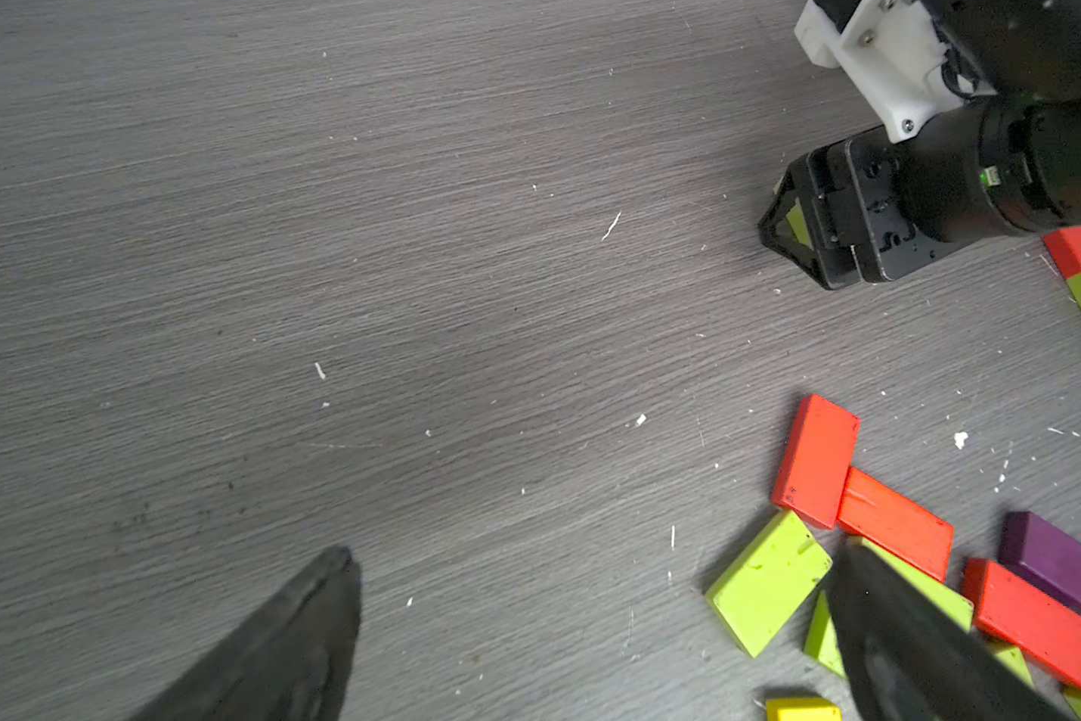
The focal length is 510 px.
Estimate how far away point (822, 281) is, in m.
0.267
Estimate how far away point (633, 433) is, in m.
0.278
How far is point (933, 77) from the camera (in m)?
0.236
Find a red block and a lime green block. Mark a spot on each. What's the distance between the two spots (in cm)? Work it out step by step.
Red block: at (1019, 613), depth ≈ 25.0 cm
Lime green block: at (762, 588), depth ≈ 24.2 cm
Gap across the image ≈ 13.1 cm
Depth gap = 25.0 - 24.2 = 0.8 cm
Total distance = √(gap across the image² + depth gap²) = √(13.1² + 0.8²) = 13.1 cm
